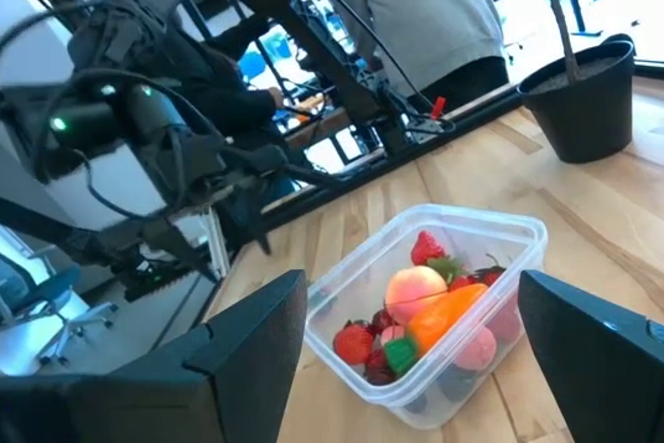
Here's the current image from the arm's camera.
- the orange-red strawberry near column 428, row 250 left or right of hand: Right.
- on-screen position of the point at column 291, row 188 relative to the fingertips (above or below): Above.
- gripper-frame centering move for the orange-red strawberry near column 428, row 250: Right 2.7 cm, down 10.2 cm.
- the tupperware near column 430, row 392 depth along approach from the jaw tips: 10.0 cm.
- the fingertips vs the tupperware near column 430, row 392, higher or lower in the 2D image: Higher.
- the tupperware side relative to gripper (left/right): Right.
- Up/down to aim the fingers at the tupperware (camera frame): Down.
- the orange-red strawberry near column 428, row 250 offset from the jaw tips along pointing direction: 24.6 cm.
